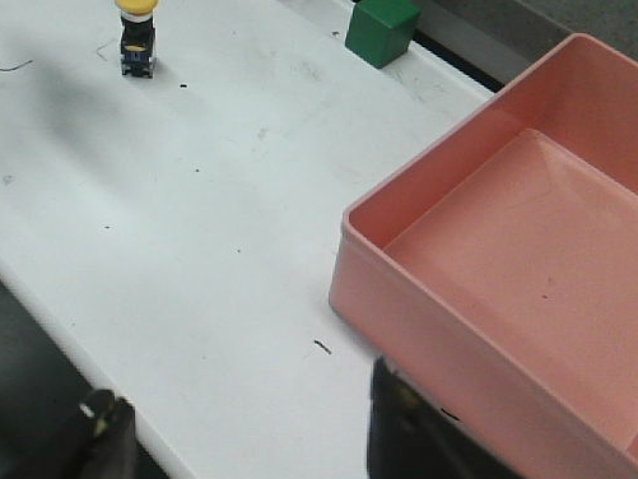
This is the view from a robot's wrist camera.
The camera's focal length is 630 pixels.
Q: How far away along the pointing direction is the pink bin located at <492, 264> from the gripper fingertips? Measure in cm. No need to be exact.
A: 38 cm.
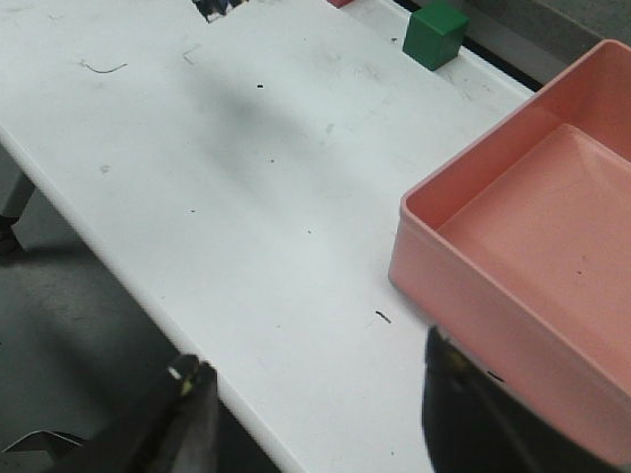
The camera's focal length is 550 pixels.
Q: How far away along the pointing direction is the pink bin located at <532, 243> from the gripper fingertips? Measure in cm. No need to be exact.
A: 38 cm.
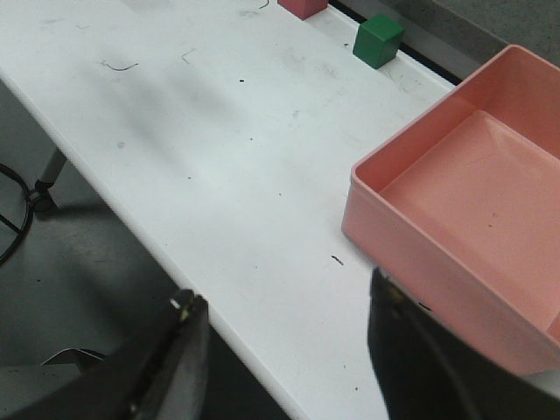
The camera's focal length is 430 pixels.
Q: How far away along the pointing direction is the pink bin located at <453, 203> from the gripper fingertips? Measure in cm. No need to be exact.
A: 38 cm.
